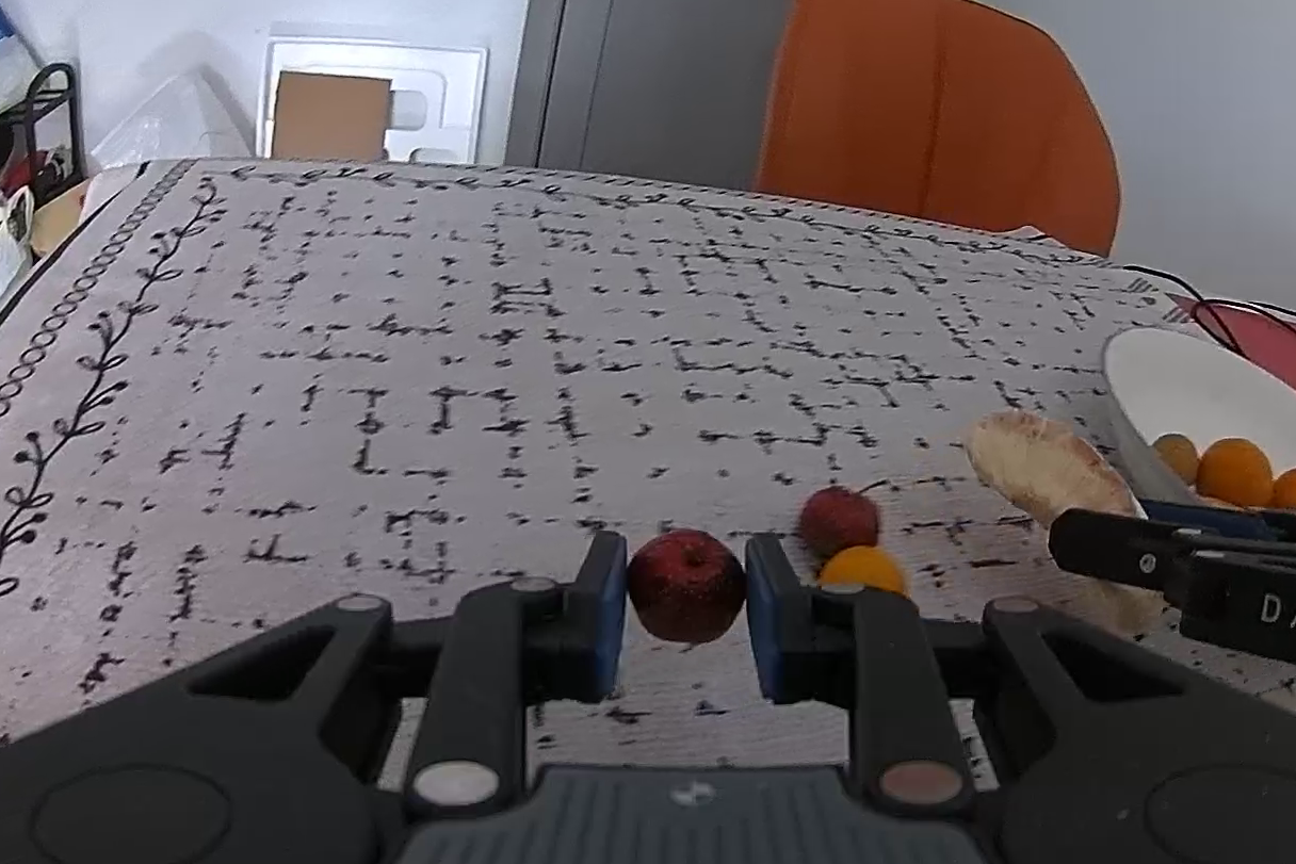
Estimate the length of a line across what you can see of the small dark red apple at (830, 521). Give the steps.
Actual size ≈ 2.5 cm
Edges: (798, 532), (876, 508)
Size in the image = √((876 - 798)² + (532 - 508)²) = 82 px
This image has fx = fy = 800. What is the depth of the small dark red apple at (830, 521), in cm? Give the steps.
Depth = focal length × actual size / size in the image = 800 × 2.5 / 82 = 24.4 cm
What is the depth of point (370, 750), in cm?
7.6
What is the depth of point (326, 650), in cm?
7.9
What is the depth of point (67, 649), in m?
0.142
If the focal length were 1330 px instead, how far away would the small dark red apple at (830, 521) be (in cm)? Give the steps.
Depth = focal length × actual size / size in the image = 1330 × 2.5 / 82 = 40.5 cm
